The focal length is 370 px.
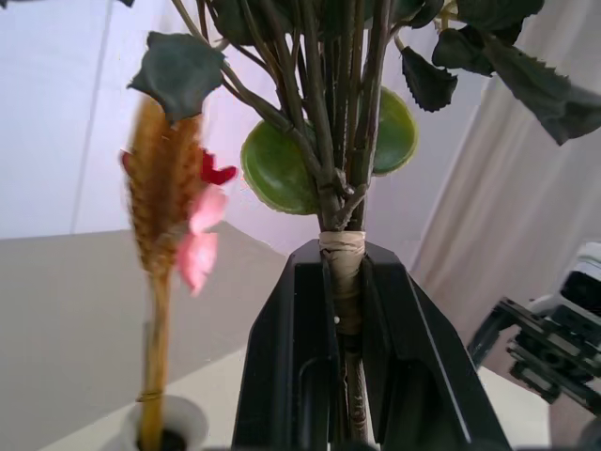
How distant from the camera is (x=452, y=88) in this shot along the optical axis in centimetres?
10.0

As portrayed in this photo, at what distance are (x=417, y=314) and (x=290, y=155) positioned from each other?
0.163ft

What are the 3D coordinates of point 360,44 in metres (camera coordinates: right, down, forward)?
(0.014, -0.042, 0.083)

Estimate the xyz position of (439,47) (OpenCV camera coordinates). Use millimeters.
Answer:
(37, -48, 96)

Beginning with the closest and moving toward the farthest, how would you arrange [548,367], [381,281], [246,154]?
[381,281] → [246,154] → [548,367]

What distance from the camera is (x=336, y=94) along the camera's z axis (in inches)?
3.43

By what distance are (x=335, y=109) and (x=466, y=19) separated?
0.047 metres

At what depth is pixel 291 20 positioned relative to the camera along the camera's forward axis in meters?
0.084

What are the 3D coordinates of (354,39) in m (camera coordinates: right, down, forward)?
(0.012, -0.043, 0.083)

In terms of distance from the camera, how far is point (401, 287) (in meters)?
0.074

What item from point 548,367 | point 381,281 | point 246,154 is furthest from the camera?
point 548,367

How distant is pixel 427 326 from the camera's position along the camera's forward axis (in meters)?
0.066

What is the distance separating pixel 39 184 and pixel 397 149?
2.103 ft

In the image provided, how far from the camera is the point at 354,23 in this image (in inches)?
3.24

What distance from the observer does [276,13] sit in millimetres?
83

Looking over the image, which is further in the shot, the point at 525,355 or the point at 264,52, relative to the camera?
the point at 525,355

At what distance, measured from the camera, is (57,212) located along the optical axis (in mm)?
608

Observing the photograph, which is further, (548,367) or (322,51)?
(548,367)

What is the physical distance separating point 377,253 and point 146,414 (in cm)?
18.2

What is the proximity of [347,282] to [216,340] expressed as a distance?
18.32 inches

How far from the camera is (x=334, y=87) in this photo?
0.087 meters

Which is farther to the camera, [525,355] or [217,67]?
[525,355]
